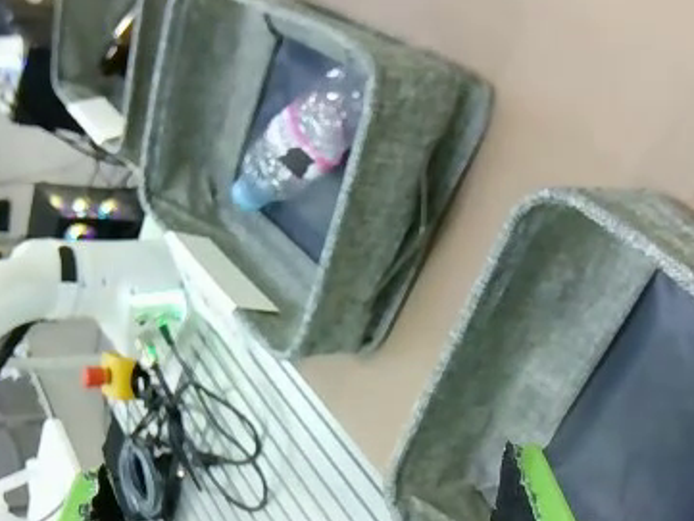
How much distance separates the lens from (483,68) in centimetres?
46.2

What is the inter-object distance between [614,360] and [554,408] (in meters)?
0.05

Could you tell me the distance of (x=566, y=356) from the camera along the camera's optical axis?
39.0 centimetres

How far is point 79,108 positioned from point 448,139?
56.1cm

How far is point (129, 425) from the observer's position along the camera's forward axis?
1.14 m

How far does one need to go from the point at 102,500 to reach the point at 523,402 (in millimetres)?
324

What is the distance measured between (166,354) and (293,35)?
622 millimetres

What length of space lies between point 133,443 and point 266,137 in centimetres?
69.7

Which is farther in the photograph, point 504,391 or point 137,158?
point 137,158

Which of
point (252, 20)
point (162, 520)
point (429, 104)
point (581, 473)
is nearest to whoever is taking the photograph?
point (581, 473)

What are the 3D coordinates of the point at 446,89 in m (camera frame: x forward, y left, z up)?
(0.438, -0.064, 0.109)

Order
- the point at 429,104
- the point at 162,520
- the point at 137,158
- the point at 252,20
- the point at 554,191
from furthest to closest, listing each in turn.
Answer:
1. the point at 162,520
2. the point at 137,158
3. the point at 252,20
4. the point at 429,104
5. the point at 554,191

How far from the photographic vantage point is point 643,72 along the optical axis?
373 millimetres

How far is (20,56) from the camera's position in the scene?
1.77m

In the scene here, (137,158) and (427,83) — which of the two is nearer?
(427,83)

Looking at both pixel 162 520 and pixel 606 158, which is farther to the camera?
pixel 162 520

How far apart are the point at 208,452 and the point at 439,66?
720 millimetres

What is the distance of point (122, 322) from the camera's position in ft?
3.30

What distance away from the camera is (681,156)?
0.36 m

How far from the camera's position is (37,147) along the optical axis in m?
3.78

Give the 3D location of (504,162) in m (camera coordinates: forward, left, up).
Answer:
(0.449, -0.103, 0.064)

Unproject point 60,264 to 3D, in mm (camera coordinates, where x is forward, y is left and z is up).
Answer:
(918, 395, -2)

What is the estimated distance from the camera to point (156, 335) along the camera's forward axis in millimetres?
1025
